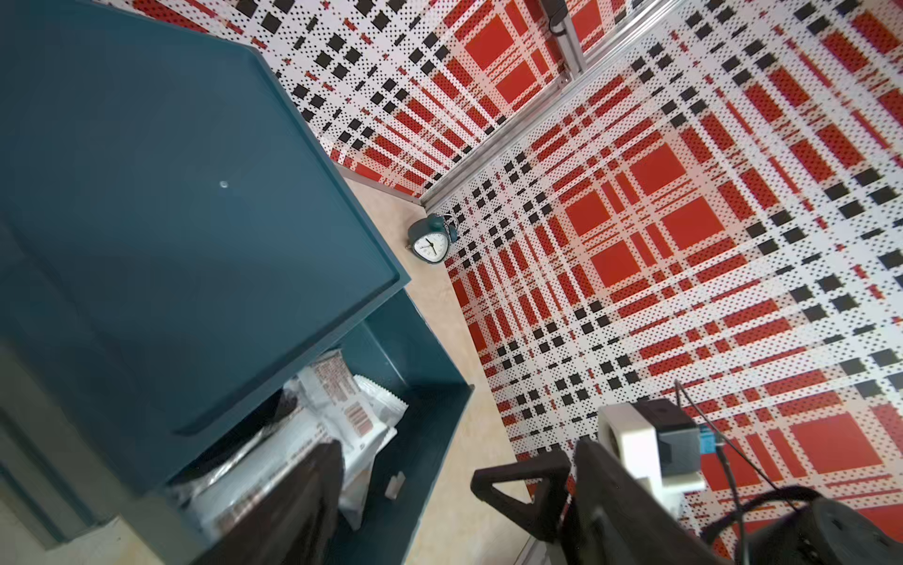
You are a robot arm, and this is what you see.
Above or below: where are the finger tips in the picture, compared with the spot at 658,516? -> In the picture, the finger tips are above the spot at 658,516.
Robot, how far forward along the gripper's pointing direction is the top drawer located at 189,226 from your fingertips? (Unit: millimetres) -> 82 millimetres along the approach axis.
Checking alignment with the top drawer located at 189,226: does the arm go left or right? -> Hmm, left.
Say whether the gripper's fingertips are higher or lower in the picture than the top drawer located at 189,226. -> In the picture, the gripper's fingertips appear lower than the top drawer located at 189,226.
